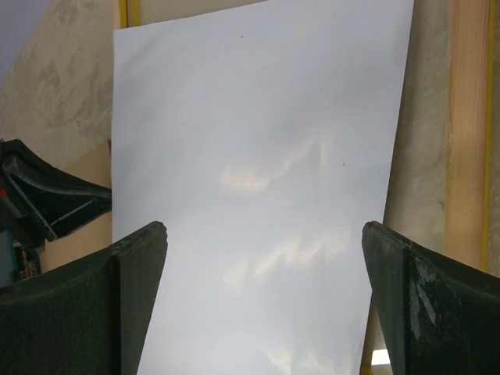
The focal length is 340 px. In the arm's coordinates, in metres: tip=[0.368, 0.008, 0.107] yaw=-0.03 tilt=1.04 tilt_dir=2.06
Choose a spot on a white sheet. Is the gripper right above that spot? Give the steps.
White sheet: at (258, 85)
Going straight down, the gripper lands at: (358, 210)
Error right in the image: about -0.082 m
Error up in the image: about 0.093 m
Image right, in the arm's axes = (cos(yaw), sin(yaw)) = (cos(-0.03), sin(-0.03)) = (1.000, -0.030)
Image up, in the arm's axes = (-sin(yaw), cos(yaw)) = (0.030, 1.000)
Move = error right * image right + error up * image up = -0.082 * (1.000, -0.030) + 0.093 * (0.030, 1.000) = (-0.079, 0.095) m
New position = tip + move = (0.368, 0.008) + (-0.079, 0.095) = (0.289, 0.103) m
Length of the move = sqrt((-0.079)^2 + 0.095^2) = 0.124 m
Lined up (within 0.02 m)? 0.124 >= 0.02, so no
